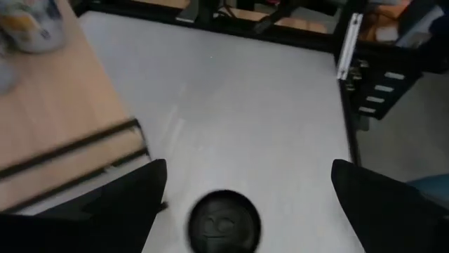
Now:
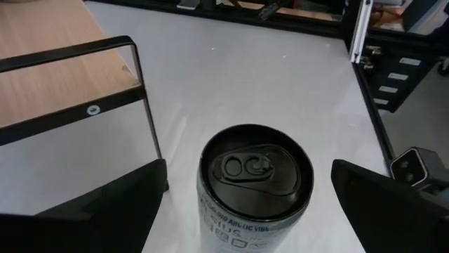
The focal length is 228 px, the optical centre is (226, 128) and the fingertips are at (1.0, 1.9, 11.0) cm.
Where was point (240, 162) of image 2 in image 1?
[213, 222]
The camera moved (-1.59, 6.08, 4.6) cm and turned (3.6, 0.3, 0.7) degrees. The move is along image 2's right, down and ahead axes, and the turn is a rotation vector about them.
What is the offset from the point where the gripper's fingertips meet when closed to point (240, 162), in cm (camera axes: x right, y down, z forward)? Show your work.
Same point in image 1: (213, 222)
Lens distortion: small
Without the rotation = (213, 222) rotated by (-3.6, -0.3, -0.7) degrees = (213, 239)
Parallax in y = 239 - 162 = 77 px
Pixels from centre = 239 - 128 = 111 px
Depth = (focal length · move down - pixels from centre · move ahead) / parallax = (228 · 6.08 - 111 · 4.6) / 77 = (1386.24 - 510.6) / 77 = 875.64 / 77 = 11.4 cm
Right of the camera = (x - centre x) · depth / focal length = (240 - 226) · 11.4 / 228 = 0.7 cm
Down from the camera = (y - centre y) · depth / focal length = (162 - 128) · 11.4 / 228 = 1.7 cm
From the fingertips = (right, down, depth) - fingertips = (0.7, 1.7, 11.4) - (1.0, 1.9, 11.0) = (-0.3, -0.2, 0.4) cm
Between the fingers? maybe
